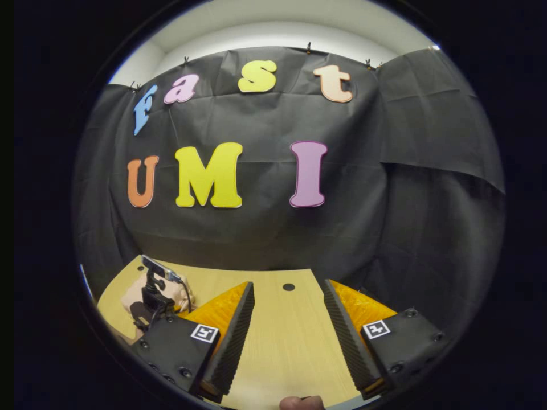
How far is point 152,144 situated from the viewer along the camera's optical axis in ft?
2.539

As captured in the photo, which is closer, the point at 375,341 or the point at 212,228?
the point at 375,341

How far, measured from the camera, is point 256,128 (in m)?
0.775

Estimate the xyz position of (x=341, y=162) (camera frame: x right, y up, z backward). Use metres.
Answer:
(0.312, 0.236, -0.822)

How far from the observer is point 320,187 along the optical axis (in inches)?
32.94

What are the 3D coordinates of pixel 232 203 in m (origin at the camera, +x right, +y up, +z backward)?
(-0.188, 0.014, -0.843)

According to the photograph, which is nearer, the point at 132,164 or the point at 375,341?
the point at 375,341

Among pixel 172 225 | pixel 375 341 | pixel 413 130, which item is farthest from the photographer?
pixel 172 225

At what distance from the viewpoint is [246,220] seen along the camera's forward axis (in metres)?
0.856

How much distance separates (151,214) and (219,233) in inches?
15.75

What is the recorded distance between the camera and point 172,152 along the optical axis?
2.582ft

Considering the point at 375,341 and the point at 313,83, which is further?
the point at 313,83

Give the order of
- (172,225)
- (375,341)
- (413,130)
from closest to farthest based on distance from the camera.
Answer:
(375,341)
(413,130)
(172,225)

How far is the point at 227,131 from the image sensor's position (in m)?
0.774

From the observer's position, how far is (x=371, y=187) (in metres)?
0.868

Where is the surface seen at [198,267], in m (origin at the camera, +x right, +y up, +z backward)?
(-0.412, -0.370, -0.905)

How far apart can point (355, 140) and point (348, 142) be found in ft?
0.164

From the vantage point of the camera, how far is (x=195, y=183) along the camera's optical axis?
818 mm

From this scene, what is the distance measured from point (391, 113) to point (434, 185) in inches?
18.93

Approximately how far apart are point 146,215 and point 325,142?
3.252ft

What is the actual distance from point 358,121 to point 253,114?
50.5 centimetres

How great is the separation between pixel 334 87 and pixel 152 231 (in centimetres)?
126.8

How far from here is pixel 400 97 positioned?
2.086ft
